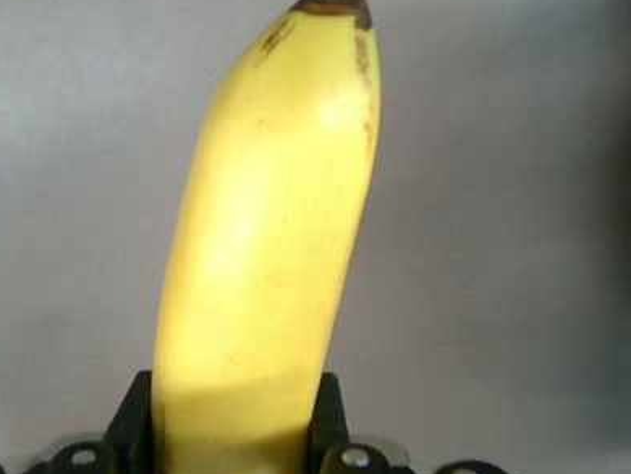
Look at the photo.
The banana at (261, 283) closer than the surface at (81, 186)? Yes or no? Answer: Yes
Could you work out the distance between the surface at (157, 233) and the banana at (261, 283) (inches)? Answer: Roughly 8.1 in
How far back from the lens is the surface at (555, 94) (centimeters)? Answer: Roughly 29.8 cm
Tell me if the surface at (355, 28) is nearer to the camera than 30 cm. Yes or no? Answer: Yes
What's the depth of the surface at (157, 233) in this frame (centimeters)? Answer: Roughly 31.3 cm
